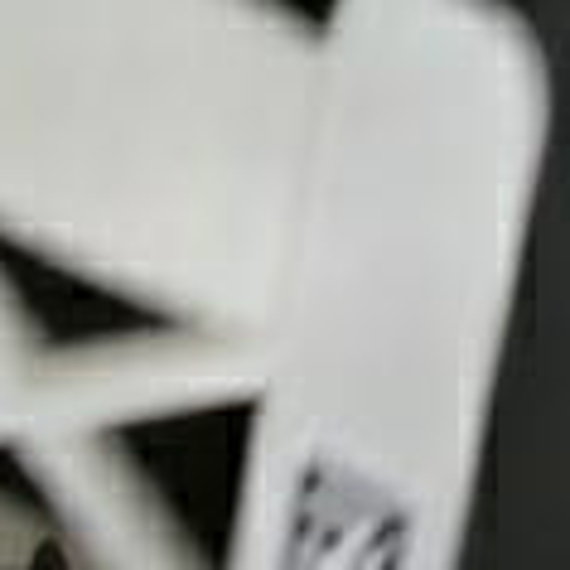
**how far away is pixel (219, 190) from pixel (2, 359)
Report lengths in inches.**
1.6

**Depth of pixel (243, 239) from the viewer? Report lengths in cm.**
12.4

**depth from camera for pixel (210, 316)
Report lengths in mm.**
124

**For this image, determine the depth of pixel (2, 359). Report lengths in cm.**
13.1

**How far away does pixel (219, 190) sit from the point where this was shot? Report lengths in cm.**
12.2

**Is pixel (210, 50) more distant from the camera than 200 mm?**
No

